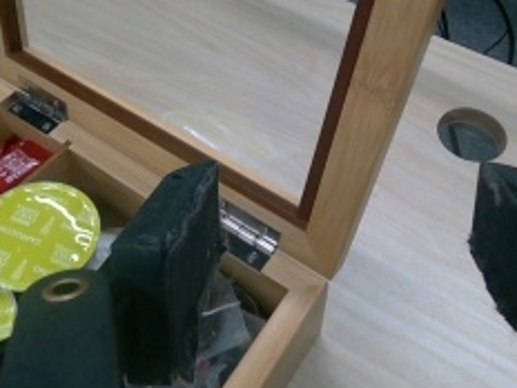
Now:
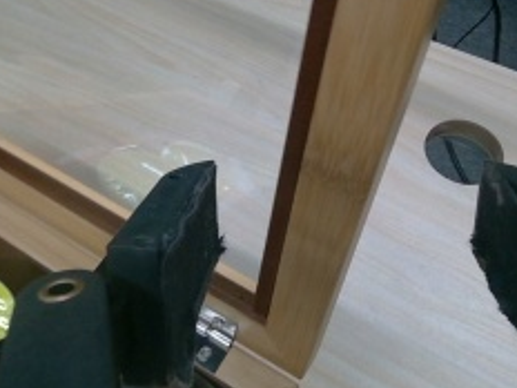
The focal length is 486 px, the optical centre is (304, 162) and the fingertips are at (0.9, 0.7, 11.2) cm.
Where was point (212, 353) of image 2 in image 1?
[259, 256]
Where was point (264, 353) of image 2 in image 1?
[301, 257]
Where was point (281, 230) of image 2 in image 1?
[326, 148]
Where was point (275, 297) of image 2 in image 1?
[315, 206]
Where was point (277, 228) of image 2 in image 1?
[323, 146]
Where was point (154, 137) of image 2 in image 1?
[200, 106]
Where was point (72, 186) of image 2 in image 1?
[149, 119]
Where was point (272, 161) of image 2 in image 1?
[303, 131]
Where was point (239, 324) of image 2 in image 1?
[282, 232]
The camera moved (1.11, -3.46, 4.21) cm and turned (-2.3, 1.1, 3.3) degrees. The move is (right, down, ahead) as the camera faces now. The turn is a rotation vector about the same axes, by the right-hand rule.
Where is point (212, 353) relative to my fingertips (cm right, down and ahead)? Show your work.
Match in image 1: (259, 256)
Lens distortion: small
With the camera's turn undone = (259, 256) rotated by (2.3, -1.1, -3.3) degrees = (255, 239)
Disparity in y = 239 - 353 = -114 px
Pixels from centre = 239 - 162 = 77 px
Depth = (focal length * move down - pixels from centre * move ahead) / disparity = (486 * (-3.46) - 77 * 4.21) / (-114) = (-1681.56 - 324.17) / (-114) = -2005.73 / (-114) = 17.6 cm
Right of the camera = (x - centre x) * depth / focal length = (212 - 304) * 17.6 / 486 = -3.3 cm
Down from the camera = (y - centre y) * depth / focal length = (353 - 162) * 17.6 / 486 = 6.9 cm
From the fingertips = (right, down, depth) - fingertips = (-3.3, 6.9, 17.6) - (0.9, 0.7, 11.2) = (-4.2, 6.2, 6.4) cm
If I closed now, would that point be between the fingertips? no
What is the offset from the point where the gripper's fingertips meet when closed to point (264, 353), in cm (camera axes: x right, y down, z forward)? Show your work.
Match in image 1: (301, 257)
Lens distortion: small
With the camera's turn undone = (301, 257) rotated by (2.3, -1.1, -3.3) degrees = (297, 237)
Disparity in y = 237 - 353 = -116 px
Pixels from centre = 237 - 162 = 75 px
Depth = (focal length * move down - pixels from centre * move ahead) / disparity = (486 * (-3.46) - 75 * 4.21) / (-116) = (-1681.56 - 315.75) / (-116) = -1997.31 / (-116) = 17.2 cm
Right of the camera = (x - centre x) * depth / focal length = (264 - 304) * 17.2 / 486 = -1.4 cm
Down from the camera = (y - centre y) * depth / focal length = (353 - 162) * 17.2 / 486 = 6.8 cm
From the fingertips = (right, down, depth) - fingertips = (-1.4, 6.8, 17.2) - (0.9, 0.7, 11.2) = (-2.3, 6.1, 6.0) cm
If I closed now, would that point be between the fingertips? no
